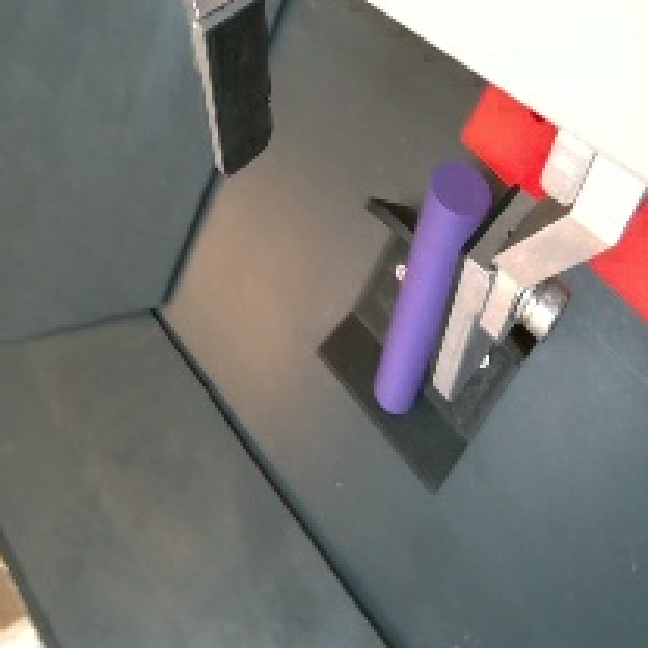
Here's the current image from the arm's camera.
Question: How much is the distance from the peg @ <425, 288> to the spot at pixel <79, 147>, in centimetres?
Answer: About 33.3 centimetres.

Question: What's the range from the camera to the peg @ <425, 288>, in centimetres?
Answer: About 27.8 centimetres.

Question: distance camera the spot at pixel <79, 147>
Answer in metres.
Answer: About 0.431 metres.

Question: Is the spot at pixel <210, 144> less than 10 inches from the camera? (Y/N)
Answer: N.

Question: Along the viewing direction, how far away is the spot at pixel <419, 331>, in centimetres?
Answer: About 30.0 centimetres.

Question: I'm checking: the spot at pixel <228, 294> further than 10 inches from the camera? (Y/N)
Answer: Y.

